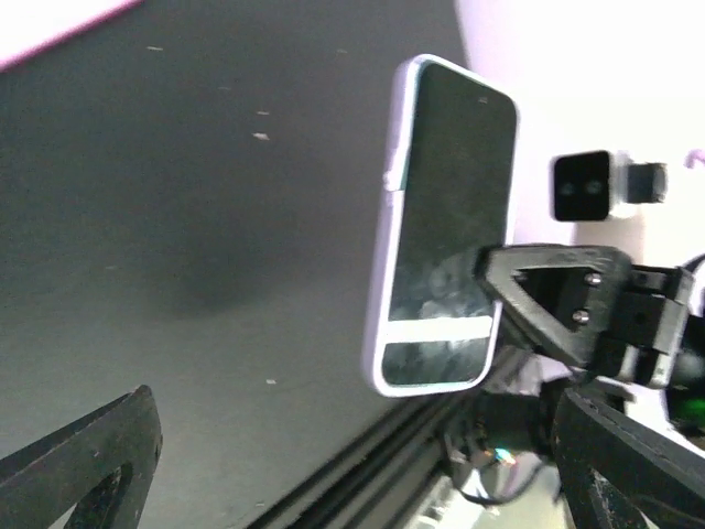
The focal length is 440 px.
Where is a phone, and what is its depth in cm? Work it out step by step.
Location: (432, 324)
Edges: (425, 393), (464, 68)
Size in the image = sqrt((464 - 425)**2 + (393 - 68)**2) = 327 px
Real size ~ 15.1 cm
Depth = focal length * real size / size in the image = 440 * 15.1 / 327 = 20.3 cm
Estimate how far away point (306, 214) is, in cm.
31.8
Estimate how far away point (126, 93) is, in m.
0.218
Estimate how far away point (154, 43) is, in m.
0.235
